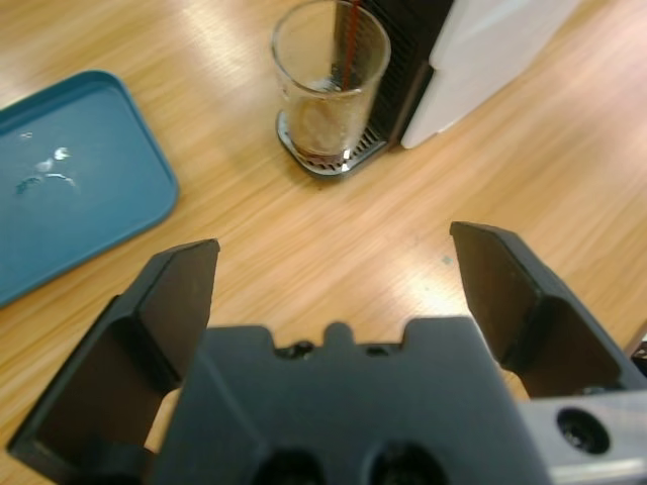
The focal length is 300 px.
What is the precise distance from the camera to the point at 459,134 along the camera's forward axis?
30.3 centimetres

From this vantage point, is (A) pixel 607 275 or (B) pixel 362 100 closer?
(B) pixel 362 100

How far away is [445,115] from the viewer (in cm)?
26.9

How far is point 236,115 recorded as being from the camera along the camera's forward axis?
0.287 m

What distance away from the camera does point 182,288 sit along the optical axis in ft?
0.300

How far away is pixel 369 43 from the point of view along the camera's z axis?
0.200 metres

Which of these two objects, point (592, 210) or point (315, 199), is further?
point (592, 210)

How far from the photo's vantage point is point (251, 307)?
9.91 inches

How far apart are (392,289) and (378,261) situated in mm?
28

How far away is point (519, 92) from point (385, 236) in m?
0.226

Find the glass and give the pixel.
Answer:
(329, 91)

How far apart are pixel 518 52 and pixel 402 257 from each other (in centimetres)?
19.9

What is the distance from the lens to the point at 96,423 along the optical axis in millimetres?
62

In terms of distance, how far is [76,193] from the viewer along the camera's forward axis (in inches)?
10.14

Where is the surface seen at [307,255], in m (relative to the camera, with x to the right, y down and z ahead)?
(-0.020, -0.006, 0.265)

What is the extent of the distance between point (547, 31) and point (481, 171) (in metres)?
0.125

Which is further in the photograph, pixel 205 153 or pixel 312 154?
pixel 205 153

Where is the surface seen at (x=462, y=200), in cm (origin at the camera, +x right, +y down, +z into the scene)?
(12.7, -5.9, 28.8)
